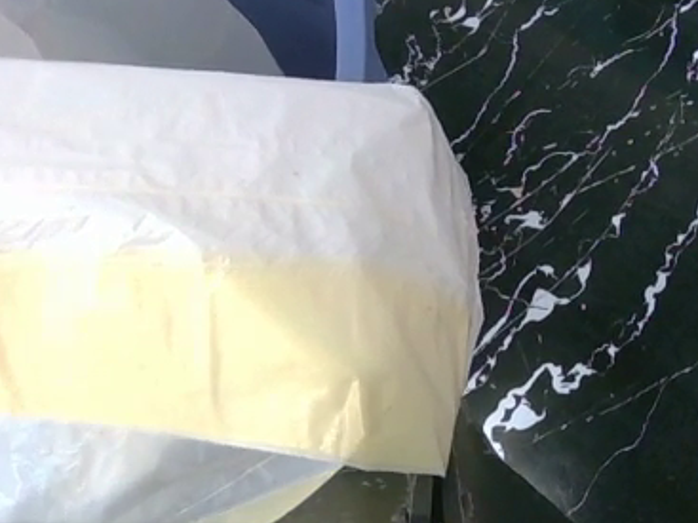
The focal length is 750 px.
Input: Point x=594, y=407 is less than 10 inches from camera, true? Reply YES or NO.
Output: NO
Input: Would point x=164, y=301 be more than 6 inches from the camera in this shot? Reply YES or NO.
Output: NO
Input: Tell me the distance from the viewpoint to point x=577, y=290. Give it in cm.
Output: 39.7 centimeters
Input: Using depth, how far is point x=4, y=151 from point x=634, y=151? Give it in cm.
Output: 36.2 centimeters
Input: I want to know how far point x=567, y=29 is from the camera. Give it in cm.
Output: 42.6 centimeters
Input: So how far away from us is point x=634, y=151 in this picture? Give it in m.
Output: 0.403 meters
